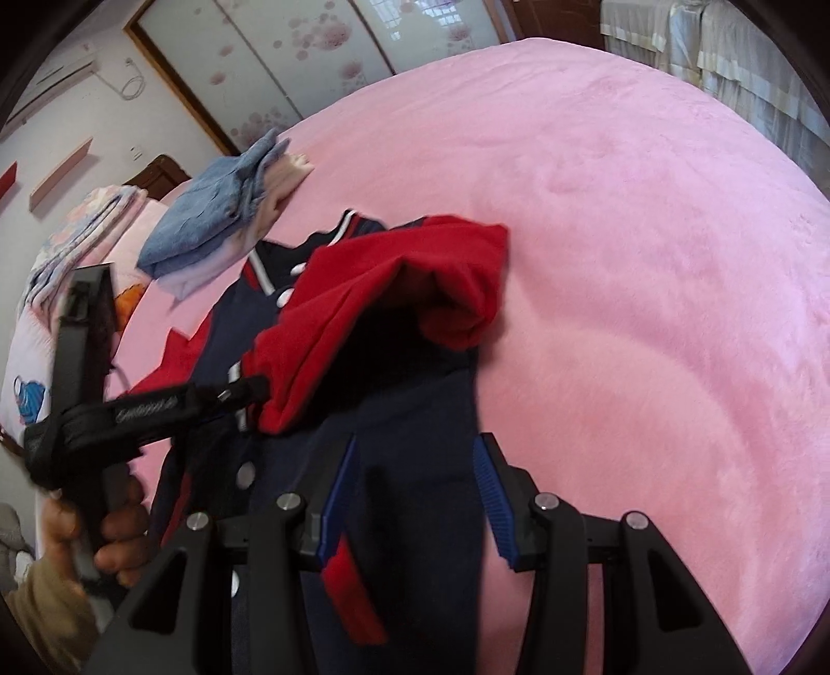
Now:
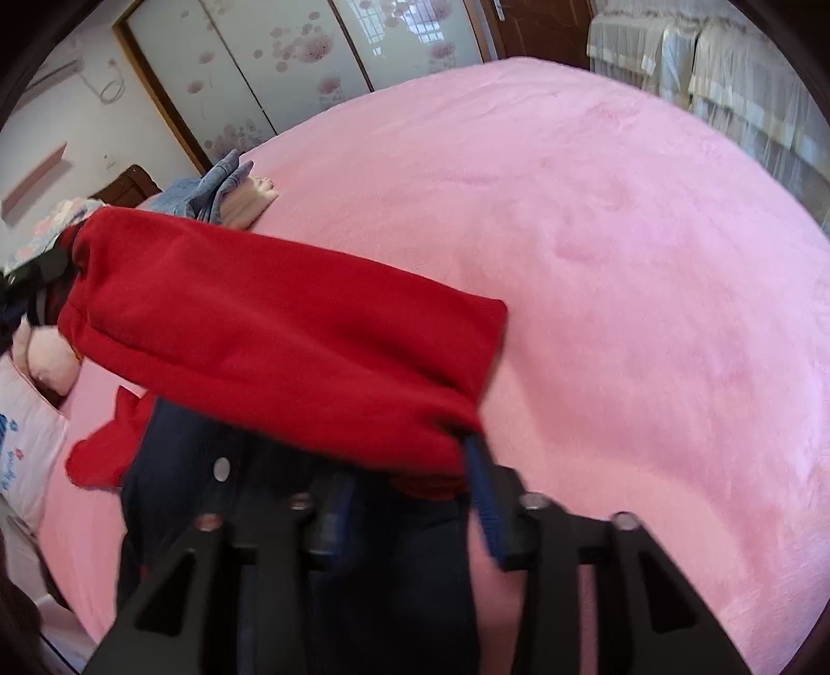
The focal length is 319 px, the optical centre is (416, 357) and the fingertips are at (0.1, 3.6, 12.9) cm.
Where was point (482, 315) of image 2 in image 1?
[490, 233]
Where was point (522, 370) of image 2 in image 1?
[520, 267]
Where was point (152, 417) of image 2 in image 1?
[204, 349]
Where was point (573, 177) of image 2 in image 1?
[569, 135]
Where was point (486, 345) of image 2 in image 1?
[490, 248]
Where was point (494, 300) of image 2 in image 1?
[498, 224]
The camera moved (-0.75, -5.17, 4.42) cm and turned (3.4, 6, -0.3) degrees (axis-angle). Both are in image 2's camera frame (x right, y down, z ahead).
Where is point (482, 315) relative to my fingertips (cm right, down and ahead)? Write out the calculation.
Same point in image 1: (490, 233)
Lens distortion: too large to triangulate
Depth by eye ~ 16.0 cm
Right of the camera = (x - centre x) * depth / focal length = (482 - 416) * 16.0 / 319 = 3.3 cm
Down from the camera = (y - centre y) * depth / focal length = (315 - 357) * 16.0 / 319 = -2.1 cm
From the fingertips = (right, down, depth) - fingertips = (3.3, -2.1, 16.0) - (0.1, 3.6, 12.9) = (3.2, -5.7, 3.1) cm
Between the fingers? no
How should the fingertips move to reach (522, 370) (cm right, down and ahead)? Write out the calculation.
Same point in image 1: (520, 267)
Lens distortion: too large to triangulate
Depth by eye ~ 15.1 cm
Right of the camera ~ 5.3 cm
Down from the camera ~ 0.6 cm
From the fingertips = (right, down, depth) - fingertips = (5.3, 0.6, 15.1) - (0.1, 3.6, 12.9) = (5.2, -3.0, 2.2) cm
Between the fingers? no
